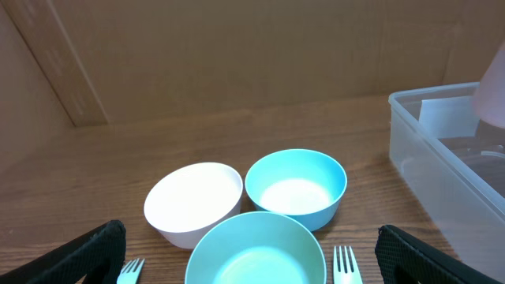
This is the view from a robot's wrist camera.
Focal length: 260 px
Prompt: nearest to the jaws — the fork located at (x=130, y=271) or the teal cup located at (x=297, y=177)?
Response: the fork

Prompt: How far must the fingertips go to be at the green bowl located at (x=260, y=248)?
Response: about 195 mm

